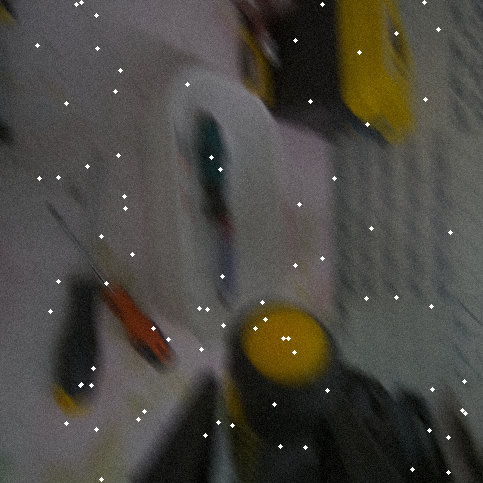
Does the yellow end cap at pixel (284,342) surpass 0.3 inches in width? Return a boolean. True
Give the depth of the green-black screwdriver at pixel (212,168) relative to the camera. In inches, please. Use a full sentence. The depth of the green-black screwdriver at pixel (212,168) is 11.8 inches.
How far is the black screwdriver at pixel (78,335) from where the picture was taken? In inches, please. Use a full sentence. In this image, the depth of the black screwdriver at pixel (78,335) is roughly 7.8 inches.
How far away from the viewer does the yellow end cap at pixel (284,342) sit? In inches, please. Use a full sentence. From the viewpoint of this photo, the yellow end cap at pixel (284,342) is 2.4 inches away.
